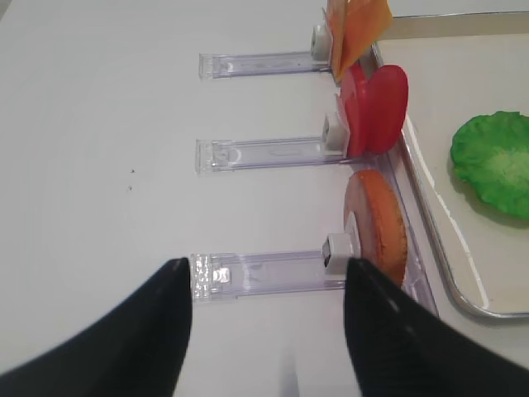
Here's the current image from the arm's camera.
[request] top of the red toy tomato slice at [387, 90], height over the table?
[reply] 95 mm
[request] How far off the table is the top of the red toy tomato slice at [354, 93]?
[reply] 84 mm
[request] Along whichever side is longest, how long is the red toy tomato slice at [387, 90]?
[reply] 72 mm
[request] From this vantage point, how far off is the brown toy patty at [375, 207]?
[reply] 256 mm
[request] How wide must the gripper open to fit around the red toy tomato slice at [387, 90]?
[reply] 29 mm
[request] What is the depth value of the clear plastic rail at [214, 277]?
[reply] 326 mm
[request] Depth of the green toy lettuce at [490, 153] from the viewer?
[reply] 370 mm
